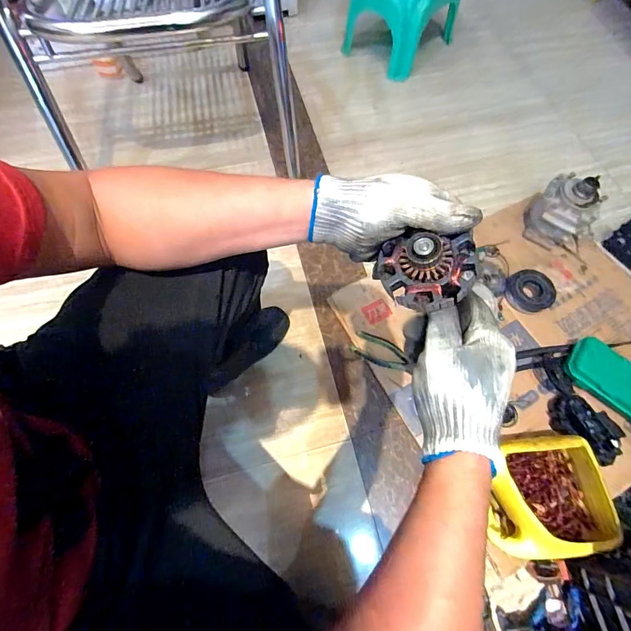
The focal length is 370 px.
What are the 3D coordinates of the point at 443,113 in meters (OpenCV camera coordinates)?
(0.436, -0.695, 1.196)

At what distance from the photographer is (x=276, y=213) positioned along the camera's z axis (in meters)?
0.319

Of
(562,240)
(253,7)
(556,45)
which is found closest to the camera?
(253,7)

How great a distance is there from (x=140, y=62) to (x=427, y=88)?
99.1cm

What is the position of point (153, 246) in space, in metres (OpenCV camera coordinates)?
(-0.144, -0.064, 0.323)

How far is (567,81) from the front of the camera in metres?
1.256

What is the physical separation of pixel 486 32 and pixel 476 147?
747 millimetres

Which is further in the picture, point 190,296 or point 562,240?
point 562,240

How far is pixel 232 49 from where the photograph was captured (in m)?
1.229

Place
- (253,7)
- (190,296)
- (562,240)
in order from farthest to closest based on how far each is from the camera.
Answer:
(562,240)
(253,7)
(190,296)

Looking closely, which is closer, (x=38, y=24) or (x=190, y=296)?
(x=190, y=296)

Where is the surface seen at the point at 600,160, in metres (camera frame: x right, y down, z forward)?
(0.886, -0.490, 1.096)

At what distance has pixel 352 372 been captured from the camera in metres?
0.814

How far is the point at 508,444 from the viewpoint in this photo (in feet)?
2.223

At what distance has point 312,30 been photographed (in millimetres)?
1288

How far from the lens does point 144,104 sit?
110.9 centimetres

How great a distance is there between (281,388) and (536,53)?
5.183 ft

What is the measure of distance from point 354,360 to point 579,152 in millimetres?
1008

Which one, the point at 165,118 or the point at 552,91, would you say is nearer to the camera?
the point at 165,118

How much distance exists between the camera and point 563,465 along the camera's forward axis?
0.708 metres

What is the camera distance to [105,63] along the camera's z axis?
1.097 metres

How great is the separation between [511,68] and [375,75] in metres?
0.518

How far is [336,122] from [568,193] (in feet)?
2.262
